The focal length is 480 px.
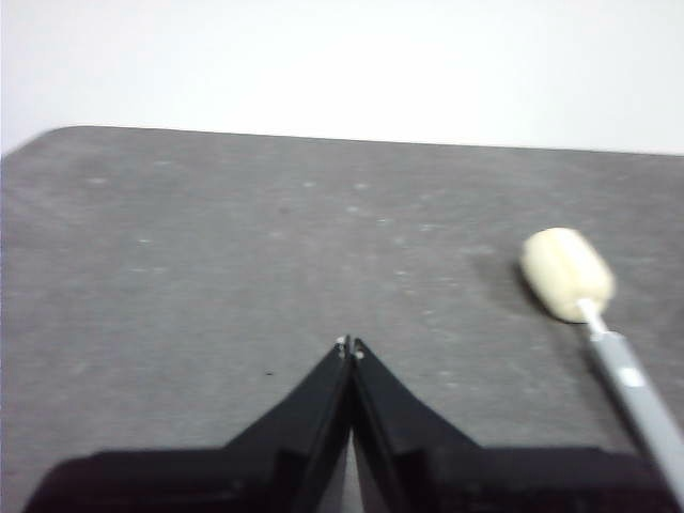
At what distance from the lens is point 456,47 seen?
0.672m

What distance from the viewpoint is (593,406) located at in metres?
0.306

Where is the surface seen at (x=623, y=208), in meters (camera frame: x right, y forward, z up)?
(0.332, 0.593, 0.059)

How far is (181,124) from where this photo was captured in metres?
0.700

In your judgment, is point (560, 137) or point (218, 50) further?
point (560, 137)

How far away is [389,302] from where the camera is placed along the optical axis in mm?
382

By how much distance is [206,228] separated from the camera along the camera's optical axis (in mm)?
461

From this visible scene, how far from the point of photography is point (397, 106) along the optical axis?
0.711 metres

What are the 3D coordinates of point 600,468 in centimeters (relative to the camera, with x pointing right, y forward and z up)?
(2.8, 5.4, -2.4)

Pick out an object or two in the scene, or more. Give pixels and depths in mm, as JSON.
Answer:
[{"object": "brush", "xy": [599, 310], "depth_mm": 374}]

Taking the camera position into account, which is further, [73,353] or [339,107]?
[339,107]

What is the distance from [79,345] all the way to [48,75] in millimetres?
506

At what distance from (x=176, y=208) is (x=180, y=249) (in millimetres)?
83

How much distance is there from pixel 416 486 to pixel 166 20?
2.295ft

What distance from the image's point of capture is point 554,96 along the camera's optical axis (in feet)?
2.364

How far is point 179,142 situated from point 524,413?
0.557 meters

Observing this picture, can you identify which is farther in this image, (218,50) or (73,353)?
(218,50)

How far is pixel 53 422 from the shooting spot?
0.849 ft
